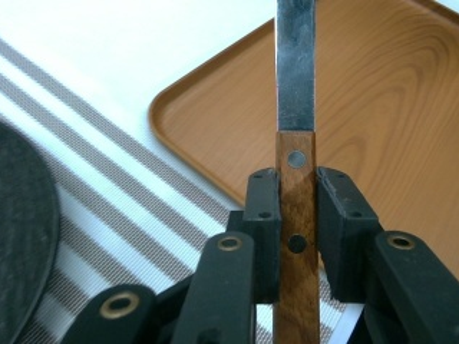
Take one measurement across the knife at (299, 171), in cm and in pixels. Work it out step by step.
Actual size ≈ 1.1 cm
Endpoints: (278, 171), (314, 171)
Size in the image = 314 - 278 = 36 px
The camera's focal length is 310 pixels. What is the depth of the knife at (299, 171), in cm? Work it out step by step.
Depth = focal length × actual size / size in the image = 310 × 1.1 / 36 = 9.5 cm
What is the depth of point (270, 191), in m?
0.09
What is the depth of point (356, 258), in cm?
7.5
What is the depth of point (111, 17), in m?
0.30
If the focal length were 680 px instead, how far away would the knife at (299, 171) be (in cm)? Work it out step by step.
Depth = focal length × actual size / size in the image = 680 × 1.1 / 36 = 20.8 cm
